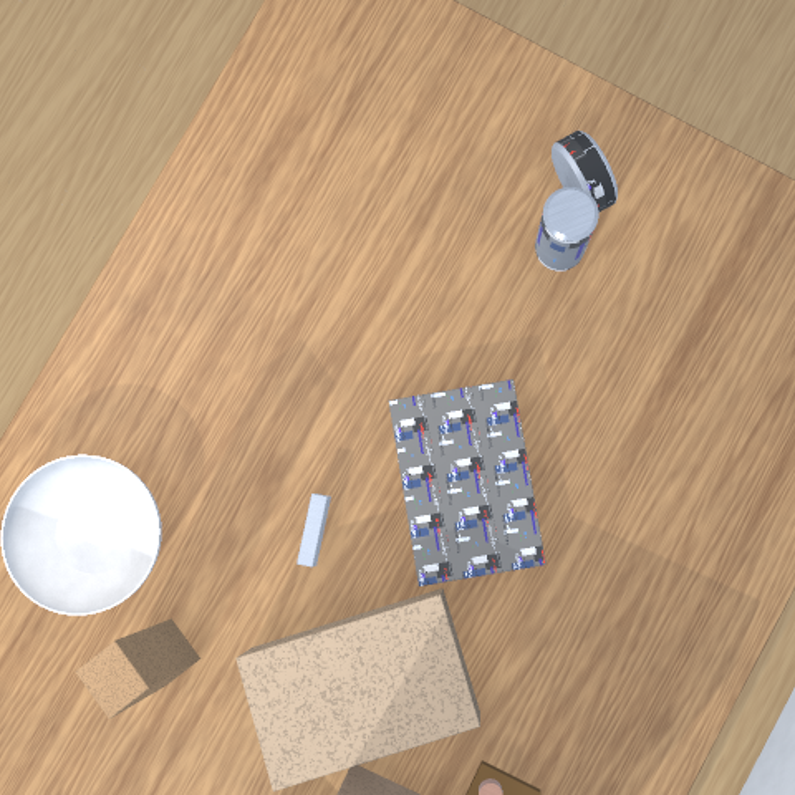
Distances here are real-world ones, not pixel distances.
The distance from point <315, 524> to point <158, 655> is 195mm.
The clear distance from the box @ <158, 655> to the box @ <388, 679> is 54mm.
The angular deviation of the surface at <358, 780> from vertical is 0°.
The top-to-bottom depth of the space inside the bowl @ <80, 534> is 41mm.
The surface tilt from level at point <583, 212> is 0°.
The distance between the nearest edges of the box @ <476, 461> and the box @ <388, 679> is 8mm.
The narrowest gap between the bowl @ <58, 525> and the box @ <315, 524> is 139mm.
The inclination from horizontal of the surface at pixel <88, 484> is 28°.
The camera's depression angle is 83°.
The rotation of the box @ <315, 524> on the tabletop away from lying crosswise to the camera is 78°.
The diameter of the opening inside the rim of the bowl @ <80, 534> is 156mm.
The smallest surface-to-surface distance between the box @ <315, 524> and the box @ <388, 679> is 61mm.
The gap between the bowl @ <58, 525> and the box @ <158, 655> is 39mm.
